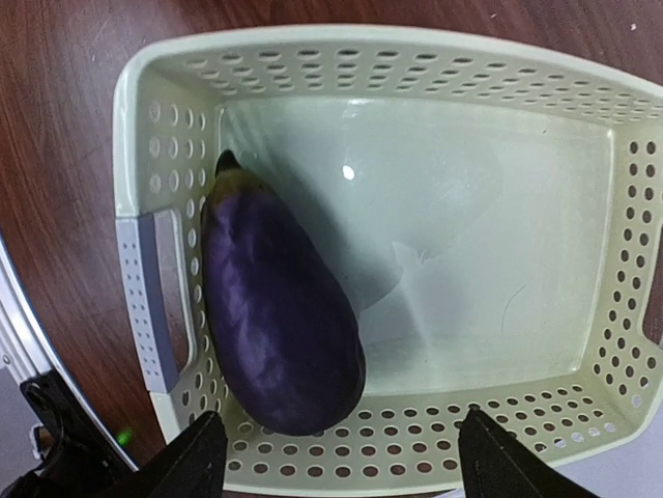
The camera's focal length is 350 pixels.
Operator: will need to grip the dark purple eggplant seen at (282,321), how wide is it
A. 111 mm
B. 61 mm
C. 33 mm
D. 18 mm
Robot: B.
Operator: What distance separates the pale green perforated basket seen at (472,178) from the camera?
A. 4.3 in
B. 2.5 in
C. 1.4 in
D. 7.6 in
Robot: D.
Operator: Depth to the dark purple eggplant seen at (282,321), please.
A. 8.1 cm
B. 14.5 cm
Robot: B.
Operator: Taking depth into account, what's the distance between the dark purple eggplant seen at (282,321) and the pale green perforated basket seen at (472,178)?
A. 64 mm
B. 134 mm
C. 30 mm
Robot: B.
